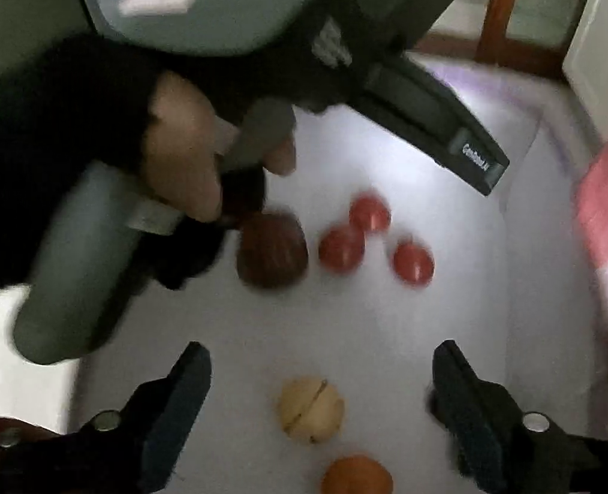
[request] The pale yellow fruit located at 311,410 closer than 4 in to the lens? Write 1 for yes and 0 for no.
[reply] 0
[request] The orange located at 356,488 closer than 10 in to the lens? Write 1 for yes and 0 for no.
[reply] 1
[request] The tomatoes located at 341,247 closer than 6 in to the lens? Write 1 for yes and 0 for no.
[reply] 0
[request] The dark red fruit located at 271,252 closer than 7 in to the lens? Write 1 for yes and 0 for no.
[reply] 0
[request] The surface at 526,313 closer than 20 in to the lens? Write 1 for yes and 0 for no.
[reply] 1
